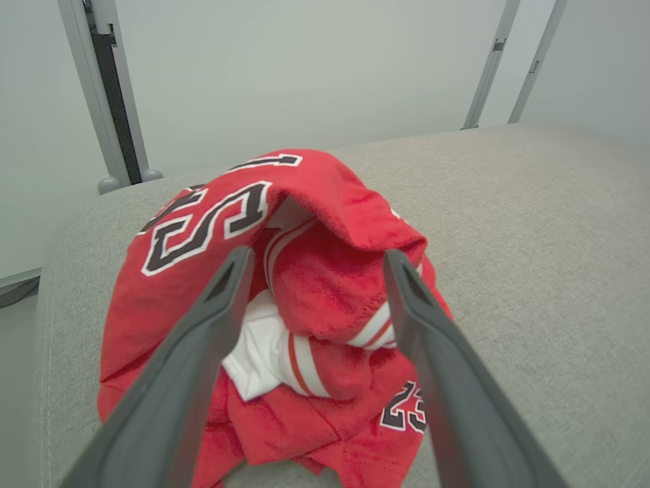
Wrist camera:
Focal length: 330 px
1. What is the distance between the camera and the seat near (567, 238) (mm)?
The camera depth at the seat near (567, 238) is 363 mm.
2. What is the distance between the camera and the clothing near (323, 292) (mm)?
The camera depth at the clothing near (323, 292) is 146 mm.
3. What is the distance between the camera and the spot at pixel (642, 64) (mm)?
The camera depth at the spot at pixel (642, 64) is 731 mm.
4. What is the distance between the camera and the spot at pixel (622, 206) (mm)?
The camera depth at the spot at pixel (622, 206) is 442 mm.
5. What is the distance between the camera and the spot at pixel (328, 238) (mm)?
The camera depth at the spot at pixel (328, 238) is 151 mm.
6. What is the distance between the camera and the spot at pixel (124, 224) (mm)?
The camera depth at the spot at pixel (124, 224) is 336 mm.
